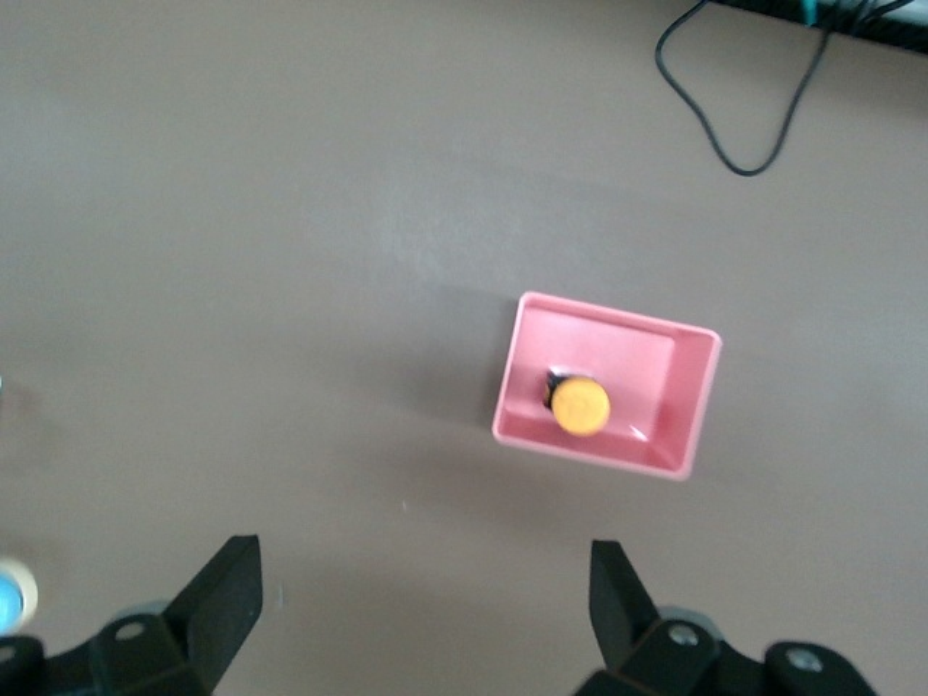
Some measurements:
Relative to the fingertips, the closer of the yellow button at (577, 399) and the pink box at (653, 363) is the yellow button.
